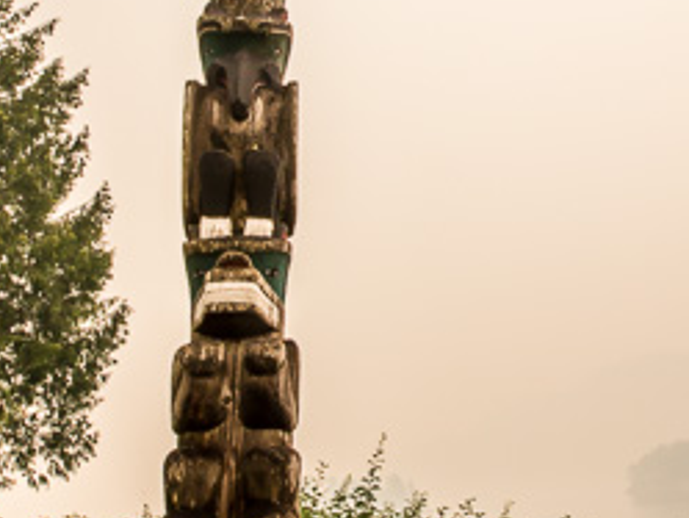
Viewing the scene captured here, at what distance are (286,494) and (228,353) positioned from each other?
0.86m

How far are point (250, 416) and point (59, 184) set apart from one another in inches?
417

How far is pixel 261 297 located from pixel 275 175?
3.37 feet

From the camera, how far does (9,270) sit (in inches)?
545

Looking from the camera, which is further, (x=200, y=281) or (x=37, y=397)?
(x=37, y=397)

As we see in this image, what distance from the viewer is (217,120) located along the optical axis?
6.29 metres

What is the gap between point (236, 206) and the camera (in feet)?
20.2

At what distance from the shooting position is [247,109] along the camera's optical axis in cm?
629

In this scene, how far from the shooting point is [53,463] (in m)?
15.2

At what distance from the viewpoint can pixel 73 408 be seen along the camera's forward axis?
50.2ft

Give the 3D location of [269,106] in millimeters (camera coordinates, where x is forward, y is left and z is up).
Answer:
(6347, 499, 1069)

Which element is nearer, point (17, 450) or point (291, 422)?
point (291, 422)

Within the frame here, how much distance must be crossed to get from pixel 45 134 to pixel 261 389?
11369 mm

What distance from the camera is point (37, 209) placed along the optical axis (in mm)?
14620

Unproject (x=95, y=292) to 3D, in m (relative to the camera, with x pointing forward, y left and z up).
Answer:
(14.98, 3.75, -0.41)

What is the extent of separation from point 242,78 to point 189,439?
7.90 feet

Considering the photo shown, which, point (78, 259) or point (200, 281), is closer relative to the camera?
point (200, 281)

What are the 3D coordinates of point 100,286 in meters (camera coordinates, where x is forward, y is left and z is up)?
(14.96, 3.66, -0.33)

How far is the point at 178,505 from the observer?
5.50 metres

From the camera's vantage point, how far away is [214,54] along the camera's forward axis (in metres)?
6.60

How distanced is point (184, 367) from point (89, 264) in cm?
964
